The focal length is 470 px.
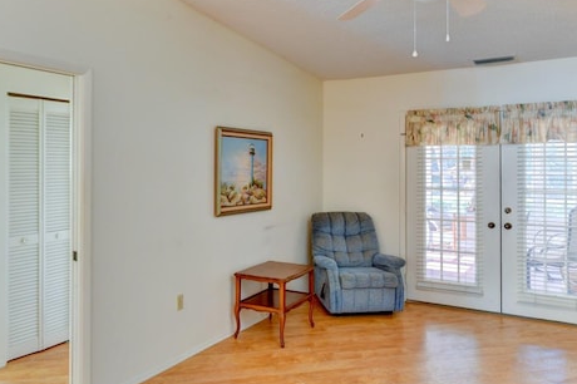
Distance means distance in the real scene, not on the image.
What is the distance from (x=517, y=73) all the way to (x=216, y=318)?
12.1 feet

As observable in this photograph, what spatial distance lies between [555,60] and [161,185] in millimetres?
3830

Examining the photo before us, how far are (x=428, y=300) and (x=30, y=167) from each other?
13.5ft

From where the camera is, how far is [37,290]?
3572 mm

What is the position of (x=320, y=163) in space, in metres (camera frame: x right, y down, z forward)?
(0.37, -0.34, 5.71)

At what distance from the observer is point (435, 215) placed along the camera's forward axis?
204 inches

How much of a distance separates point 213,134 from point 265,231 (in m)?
1.21

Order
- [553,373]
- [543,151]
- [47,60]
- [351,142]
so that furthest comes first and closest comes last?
[351,142]
[543,151]
[553,373]
[47,60]

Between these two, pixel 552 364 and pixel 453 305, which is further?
pixel 453 305

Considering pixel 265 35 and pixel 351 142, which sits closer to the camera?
pixel 265 35

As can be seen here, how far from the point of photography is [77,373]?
2.75 m

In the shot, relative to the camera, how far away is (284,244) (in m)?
4.96

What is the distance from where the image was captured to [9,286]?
3.35 m

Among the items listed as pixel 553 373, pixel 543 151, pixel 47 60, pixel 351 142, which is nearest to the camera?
pixel 47 60

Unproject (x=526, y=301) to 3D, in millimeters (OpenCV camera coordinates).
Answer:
(2268, 1046, 4853)

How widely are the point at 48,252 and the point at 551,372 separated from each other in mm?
3847

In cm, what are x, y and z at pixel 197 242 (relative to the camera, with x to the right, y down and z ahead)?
(-72, 40, 369)

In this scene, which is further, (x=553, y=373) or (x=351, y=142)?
(x=351, y=142)

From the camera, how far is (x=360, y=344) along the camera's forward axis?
13.3ft

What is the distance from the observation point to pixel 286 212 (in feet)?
16.4

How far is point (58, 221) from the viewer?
3.71 meters

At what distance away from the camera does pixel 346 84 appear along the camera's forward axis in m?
5.61

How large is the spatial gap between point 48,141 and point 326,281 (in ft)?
9.40
